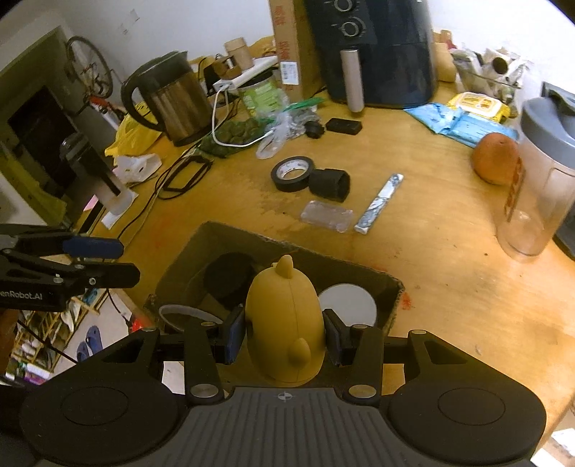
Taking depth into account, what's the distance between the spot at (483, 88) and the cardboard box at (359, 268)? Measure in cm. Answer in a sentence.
Taking depth into account, the spot at (483, 88) and the cardboard box at (359, 268) are 50.0 cm apart.
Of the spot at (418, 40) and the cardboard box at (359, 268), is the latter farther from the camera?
nope
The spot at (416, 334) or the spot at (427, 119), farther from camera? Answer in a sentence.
Comparing the spot at (416, 334) with the spot at (427, 119), the object at greater depth is the spot at (427, 119).
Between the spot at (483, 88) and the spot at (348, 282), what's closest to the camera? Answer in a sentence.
Of the spot at (483, 88) and the spot at (348, 282), the camera is closer to the spot at (348, 282).
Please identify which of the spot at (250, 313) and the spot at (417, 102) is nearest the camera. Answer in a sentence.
From the camera's viewpoint, the closer of the spot at (250, 313) and the spot at (417, 102) is the spot at (250, 313).
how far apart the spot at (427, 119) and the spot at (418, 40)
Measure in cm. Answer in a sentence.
The segment joining the spot at (427, 119) and the spot at (418, 40) has a length of 16.9 cm.
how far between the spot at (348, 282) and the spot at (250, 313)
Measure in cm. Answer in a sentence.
The distance separating the spot at (348, 282) and the spot at (250, 313) is roughly 14.0 cm.
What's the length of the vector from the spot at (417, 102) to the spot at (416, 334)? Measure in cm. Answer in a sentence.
Measured point to point, the spot at (417, 102) and the spot at (416, 334) are 55.1 cm apart.
